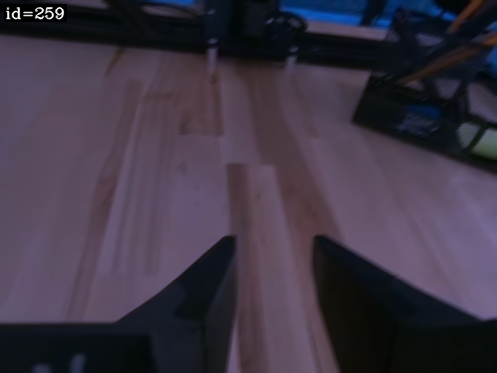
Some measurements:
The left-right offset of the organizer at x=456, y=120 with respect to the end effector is 8 inches to the right.
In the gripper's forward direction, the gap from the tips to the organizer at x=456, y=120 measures 11 inches.
